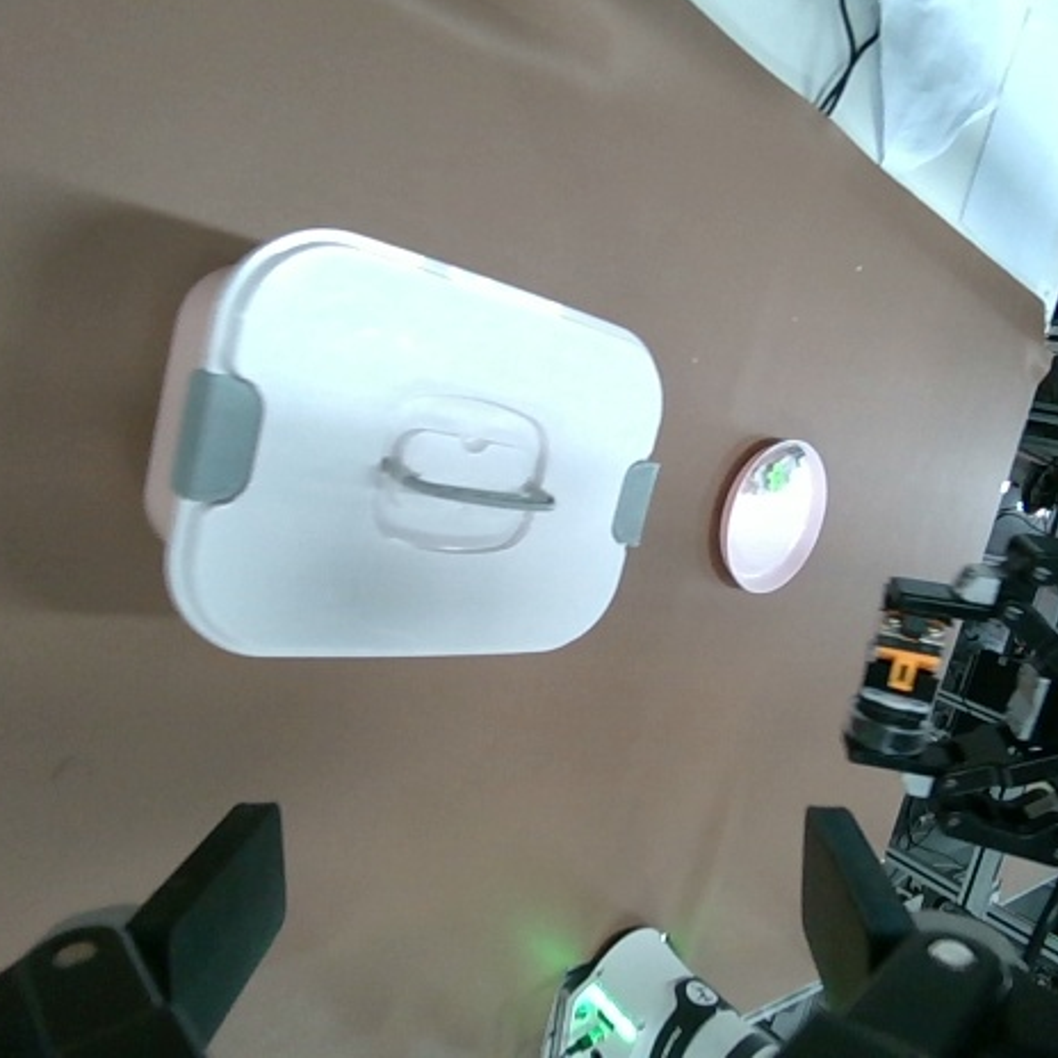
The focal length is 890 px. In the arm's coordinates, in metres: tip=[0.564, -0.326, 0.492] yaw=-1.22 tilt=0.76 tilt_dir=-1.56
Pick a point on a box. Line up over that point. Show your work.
Box: pixel (318, 559)
Spot straight below the gripper: (13, 435)
Offset right in the picture ~ 0.111 m
Offset up in the picture ~ -0.066 m
Picture right, in the arm's axes = (cos(yaw), sin(yaw)) = (cos(-1.22), sin(-1.22)) = (0.344, -0.939)
Picture up, in the arm's axes = (-sin(yaw), cos(yaw)) = (0.939, 0.344)
Move = offset right * picture right + offset up * picture up = 0.111 * (0.344, -0.939) + (-0.066) * (0.939, 0.344) = (-0.024, -0.127) m
Goal = tip + move = (0.564, -0.326) + (-0.024, -0.127) = (0.540, -0.453) m
Distance to move = sqrt((-0.024)**2 + (-0.127)**2) = 0.129 m
Lined up to begin with (within 0.02 m)? 0.129 >= 0.02, so no
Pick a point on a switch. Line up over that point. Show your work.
Switch: pixel (904, 666)
Spot straight below the gripper: (13, 435)
Offset right in the picture ~ 0.216 m
Offset up in the picture ~ -0.057 m
Picture right, in the arm's axes = (cos(yaw), sin(yaw)) = (cos(-1.22), sin(-1.22)) = (0.344, -0.939)
Picture up, in the arm's axes = (-sin(yaw), cos(yaw)) = (0.939, 0.344)
Move = offset right * picture right + offset up * picture up = 0.216 * (0.344, -0.939) + (-0.057) * (0.939, 0.344) = (0.021, -0.222) m
Goal = tip + move = (0.564, -0.326) + (0.021, -0.222) = (0.585, -0.548) m
Distance to move = sqrt(0.021**2 + (-0.222)**2) = 0.223 m
Lined up to begin with (within 0.02 m)? 0.223 >= 0.02, so no
